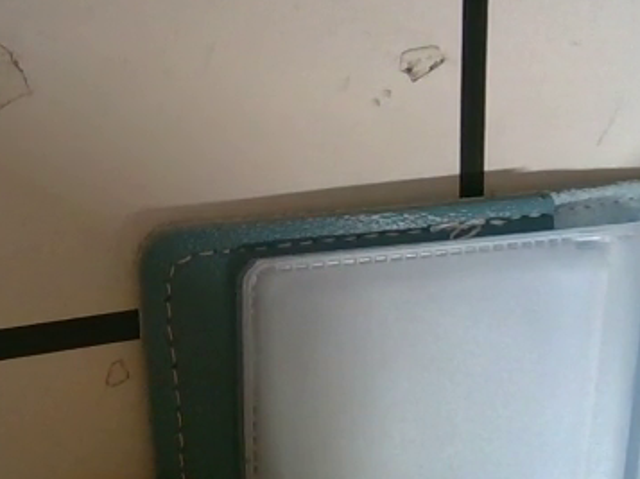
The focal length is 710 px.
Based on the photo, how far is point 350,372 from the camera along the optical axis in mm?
95

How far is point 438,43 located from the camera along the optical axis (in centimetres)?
9.7

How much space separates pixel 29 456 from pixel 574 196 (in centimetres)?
8.3

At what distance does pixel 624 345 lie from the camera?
0.364 ft

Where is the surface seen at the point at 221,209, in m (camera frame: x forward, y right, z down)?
(0.089, -0.013, -0.004)

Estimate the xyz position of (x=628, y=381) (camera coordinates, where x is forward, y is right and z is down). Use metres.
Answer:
(0.113, 0.046, 0.022)

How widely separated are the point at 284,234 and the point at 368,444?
0.03 m

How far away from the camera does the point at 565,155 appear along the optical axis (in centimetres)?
10.9

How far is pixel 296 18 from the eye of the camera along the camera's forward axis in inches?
3.48

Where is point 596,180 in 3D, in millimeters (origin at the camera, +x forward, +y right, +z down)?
(112, 41, -9)

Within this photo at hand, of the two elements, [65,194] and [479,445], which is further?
[479,445]

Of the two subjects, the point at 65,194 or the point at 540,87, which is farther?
the point at 540,87

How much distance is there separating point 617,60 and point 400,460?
0.215 feet

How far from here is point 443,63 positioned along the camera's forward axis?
3.85 inches

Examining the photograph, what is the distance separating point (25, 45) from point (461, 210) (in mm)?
59

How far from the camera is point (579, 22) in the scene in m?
0.10

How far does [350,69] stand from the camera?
3.65 inches

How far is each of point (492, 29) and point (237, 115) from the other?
0.04m

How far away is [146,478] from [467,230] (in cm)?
5.5

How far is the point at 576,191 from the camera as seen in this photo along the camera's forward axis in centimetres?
10.8
